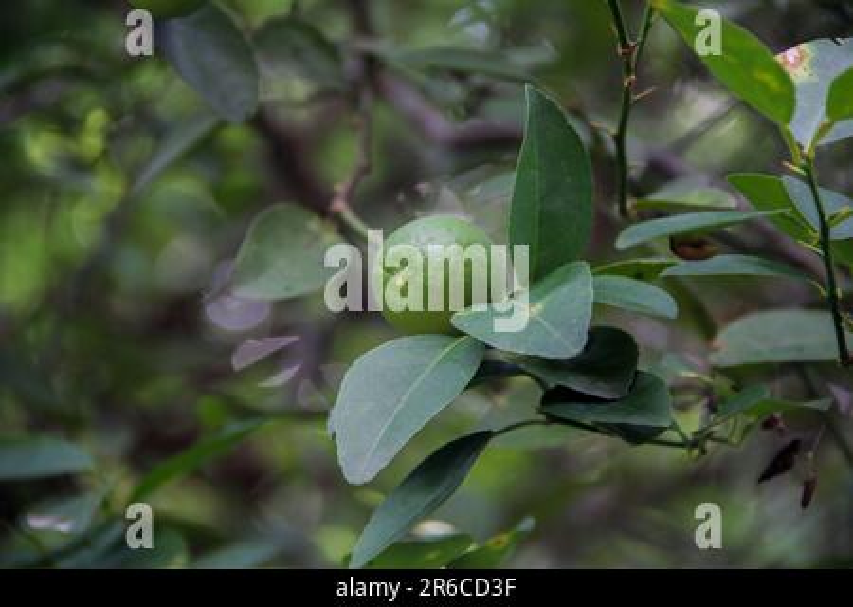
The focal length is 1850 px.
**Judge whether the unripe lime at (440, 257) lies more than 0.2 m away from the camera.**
yes

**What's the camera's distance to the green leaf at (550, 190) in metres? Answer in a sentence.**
The depth is 0.587 m.

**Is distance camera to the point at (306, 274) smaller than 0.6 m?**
no

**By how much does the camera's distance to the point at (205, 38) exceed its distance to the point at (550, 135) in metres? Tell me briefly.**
Looks like 0.158 m.

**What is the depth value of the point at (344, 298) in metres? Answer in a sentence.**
I'd estimate 0.737 m.

